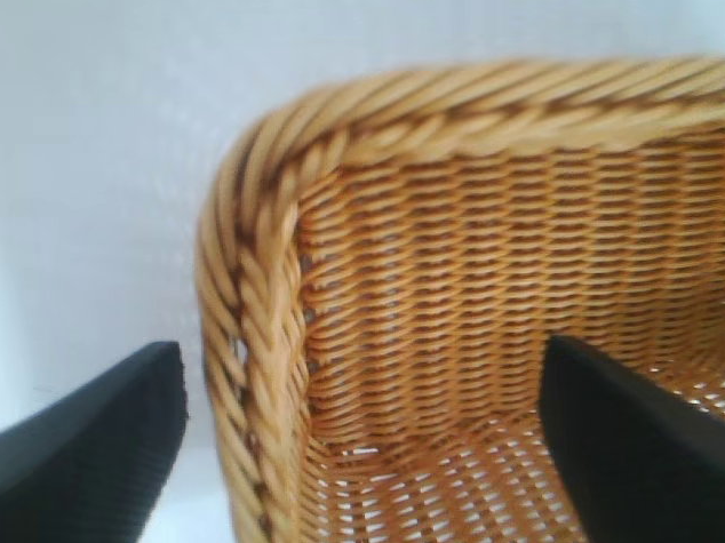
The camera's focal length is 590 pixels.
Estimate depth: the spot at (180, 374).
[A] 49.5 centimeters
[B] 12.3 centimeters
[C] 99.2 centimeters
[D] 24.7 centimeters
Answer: B
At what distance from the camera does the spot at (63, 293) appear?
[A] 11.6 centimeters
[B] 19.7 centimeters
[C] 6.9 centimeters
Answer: B
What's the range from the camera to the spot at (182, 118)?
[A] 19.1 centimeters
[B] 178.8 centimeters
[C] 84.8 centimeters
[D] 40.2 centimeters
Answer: A
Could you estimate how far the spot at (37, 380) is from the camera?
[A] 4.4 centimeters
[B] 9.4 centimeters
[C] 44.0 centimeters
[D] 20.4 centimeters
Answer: D
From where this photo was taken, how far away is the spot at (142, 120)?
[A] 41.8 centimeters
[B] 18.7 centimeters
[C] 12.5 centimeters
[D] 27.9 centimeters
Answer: B
